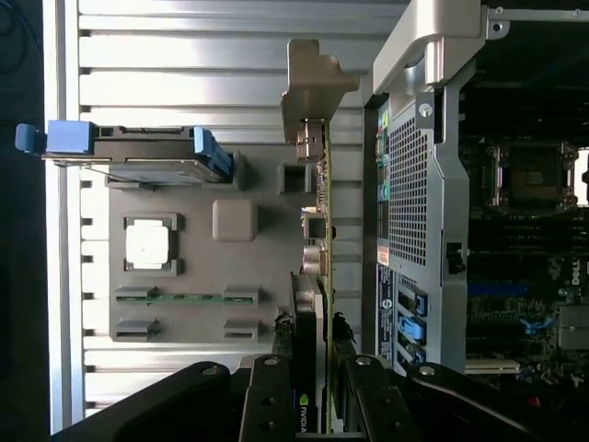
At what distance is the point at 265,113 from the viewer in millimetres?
385

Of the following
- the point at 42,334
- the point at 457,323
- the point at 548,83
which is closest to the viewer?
the point at 457,323

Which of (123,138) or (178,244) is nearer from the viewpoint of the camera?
(123,138)

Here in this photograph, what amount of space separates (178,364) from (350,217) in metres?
0.244

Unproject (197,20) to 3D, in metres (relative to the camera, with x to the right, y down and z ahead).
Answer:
(-0.102, -0.217, 0.382)

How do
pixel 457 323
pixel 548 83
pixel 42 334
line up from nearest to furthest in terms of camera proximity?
pixel 457 323
pixel 548 83
pixel 42 334

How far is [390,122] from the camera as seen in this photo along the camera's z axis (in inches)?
12.94

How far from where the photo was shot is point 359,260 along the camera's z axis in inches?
15.34

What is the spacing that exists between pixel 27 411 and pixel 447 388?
64.28 inches

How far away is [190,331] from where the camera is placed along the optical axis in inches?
15.08

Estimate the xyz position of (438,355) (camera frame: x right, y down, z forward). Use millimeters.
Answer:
(91, 82, 227)

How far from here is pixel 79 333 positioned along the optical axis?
15.18 inches

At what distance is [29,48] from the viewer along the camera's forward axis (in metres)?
1.229

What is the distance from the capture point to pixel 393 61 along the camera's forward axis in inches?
10.69

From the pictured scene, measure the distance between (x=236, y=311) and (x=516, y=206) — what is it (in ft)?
1.025

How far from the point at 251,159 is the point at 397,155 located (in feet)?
0.497

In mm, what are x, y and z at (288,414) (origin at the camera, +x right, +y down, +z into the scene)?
(-1, 41, 79)

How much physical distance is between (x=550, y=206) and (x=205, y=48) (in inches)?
15.73

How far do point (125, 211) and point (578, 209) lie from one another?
1.558 ft

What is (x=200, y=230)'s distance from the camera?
380mm

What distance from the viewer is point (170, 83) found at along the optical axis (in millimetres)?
383

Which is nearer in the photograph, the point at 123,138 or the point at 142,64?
the point at 123,138

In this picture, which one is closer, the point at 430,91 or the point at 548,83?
the point at 430,91
